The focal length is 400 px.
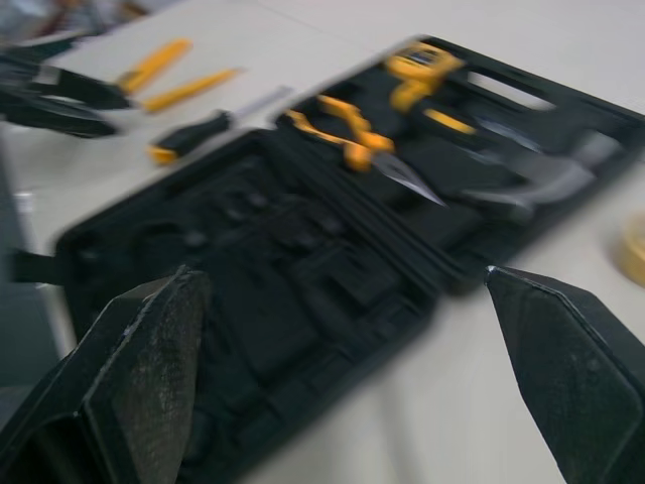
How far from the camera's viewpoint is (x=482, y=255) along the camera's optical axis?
23.2cm

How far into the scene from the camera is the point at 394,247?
238 mm

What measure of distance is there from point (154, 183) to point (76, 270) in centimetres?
8.7

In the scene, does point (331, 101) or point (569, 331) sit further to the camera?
point (331, 101)

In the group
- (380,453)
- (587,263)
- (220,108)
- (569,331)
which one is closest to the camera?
(569,331)

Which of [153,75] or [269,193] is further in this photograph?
[153,75]

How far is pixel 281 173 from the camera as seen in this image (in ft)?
0.996

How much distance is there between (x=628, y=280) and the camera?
0.732 feet

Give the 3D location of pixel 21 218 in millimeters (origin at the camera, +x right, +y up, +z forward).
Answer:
(-282, 26, 368)

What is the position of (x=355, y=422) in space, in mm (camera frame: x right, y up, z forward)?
(17, -92, 204)

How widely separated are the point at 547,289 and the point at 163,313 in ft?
0.232

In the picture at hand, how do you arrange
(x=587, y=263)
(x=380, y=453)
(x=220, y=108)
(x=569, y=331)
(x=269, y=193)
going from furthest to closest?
(x=220, y=108)
(x=269, y=193)
(x=587, y=263)
(x=380, y=453)
(x=569, y=331)

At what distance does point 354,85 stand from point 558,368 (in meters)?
0.327

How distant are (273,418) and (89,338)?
155 mm

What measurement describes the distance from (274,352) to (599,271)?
0.194 m

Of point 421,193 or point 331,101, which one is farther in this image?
point 331,101

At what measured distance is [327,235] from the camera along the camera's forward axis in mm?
259

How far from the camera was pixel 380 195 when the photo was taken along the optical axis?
0.271 m

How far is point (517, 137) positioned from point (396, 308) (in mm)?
155

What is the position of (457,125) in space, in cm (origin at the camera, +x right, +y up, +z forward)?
(9.8, 8.7, 28.6)

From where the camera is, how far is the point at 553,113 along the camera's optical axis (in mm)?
288

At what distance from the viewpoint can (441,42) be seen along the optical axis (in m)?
0.361

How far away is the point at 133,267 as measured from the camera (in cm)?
27.4
